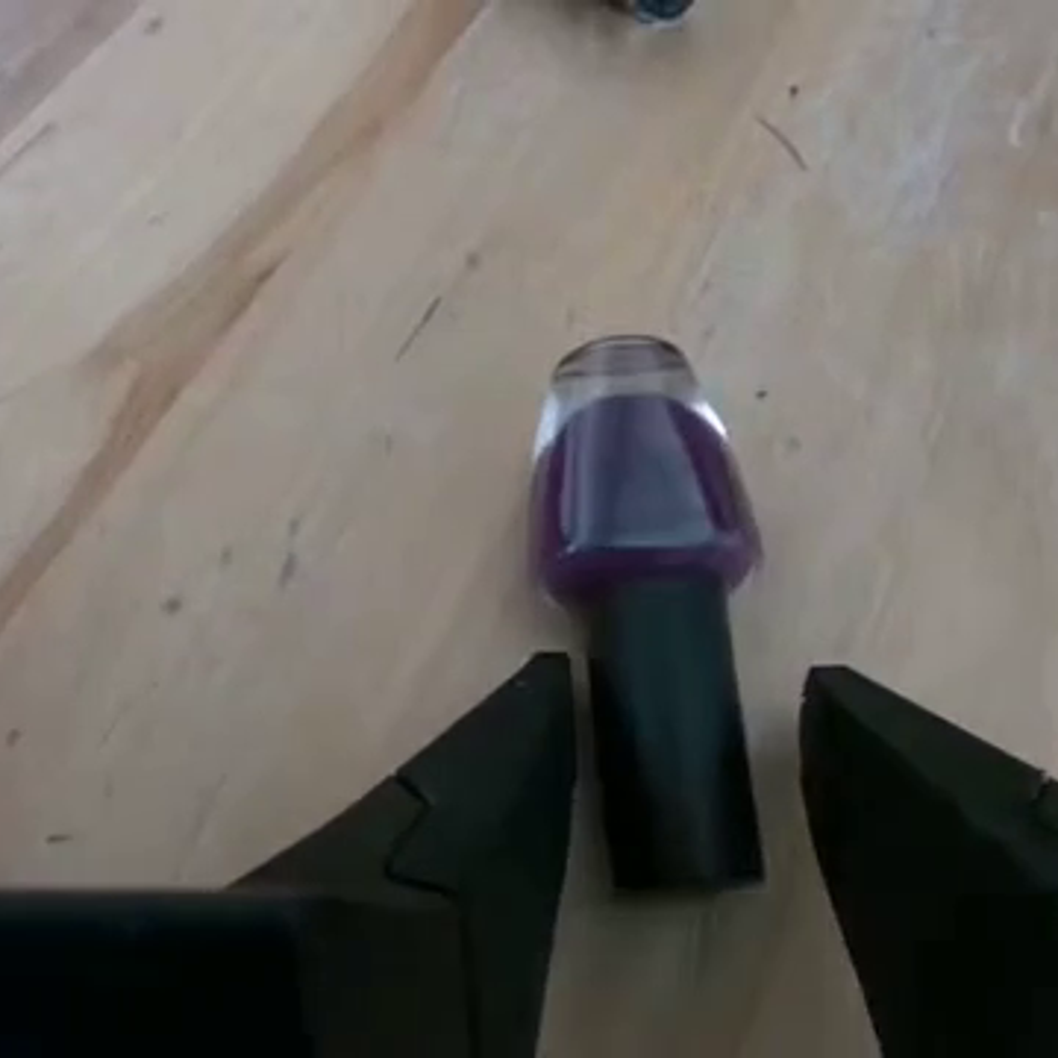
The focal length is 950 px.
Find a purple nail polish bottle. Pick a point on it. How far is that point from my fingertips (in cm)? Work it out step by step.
Where the fingertips would meet: at (678, 700), depth ≈ 10.9 cm
Purple nail polish bottle: at (645, 530), depth ≈ 9.8 cm
Forward = object depth − fingertip depth = 9.8 − 10.9 = -1.1 cm
Right of the fingertips ≈ -0.4 cm
Down from the fingertips ≈ -1.9 cm
Straight-line distance = √(forward² + right² + down²) = √((-1.1)² + (-0.4)² + (-1.9)²) = 2.2 cm
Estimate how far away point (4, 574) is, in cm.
10.6
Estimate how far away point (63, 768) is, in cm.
9.8
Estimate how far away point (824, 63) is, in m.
0.152
